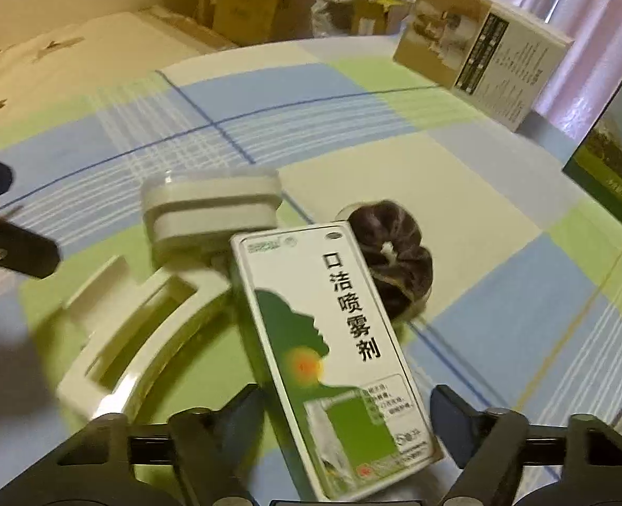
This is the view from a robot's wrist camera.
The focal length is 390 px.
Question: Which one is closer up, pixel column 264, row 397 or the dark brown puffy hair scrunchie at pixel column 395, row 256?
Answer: pixel column 264, row 397

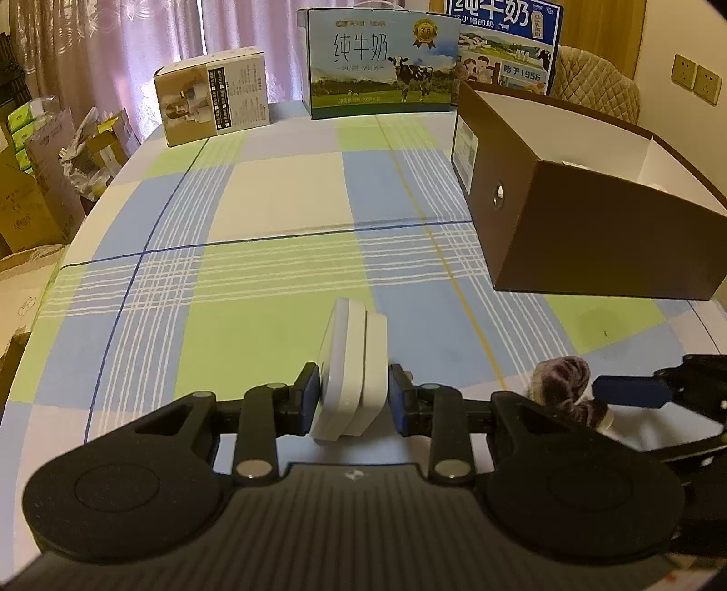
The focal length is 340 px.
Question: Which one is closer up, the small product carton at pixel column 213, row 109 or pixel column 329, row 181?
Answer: pixel column 329, row 181

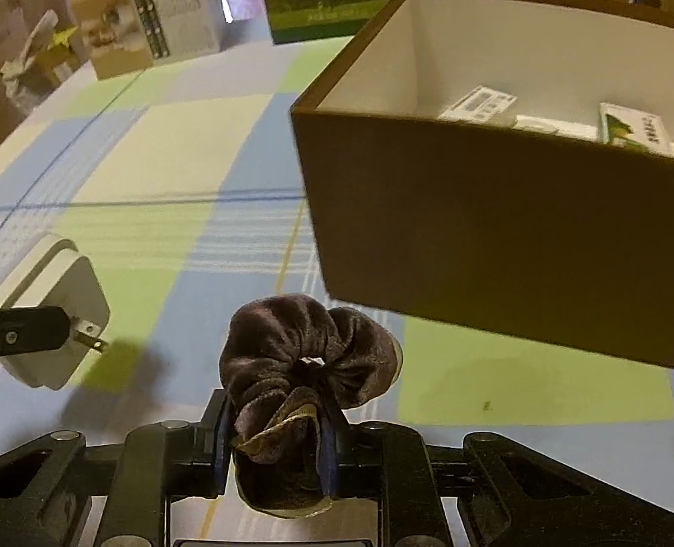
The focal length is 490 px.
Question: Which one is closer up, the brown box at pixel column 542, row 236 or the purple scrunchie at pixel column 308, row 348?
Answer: the purple scrunchie

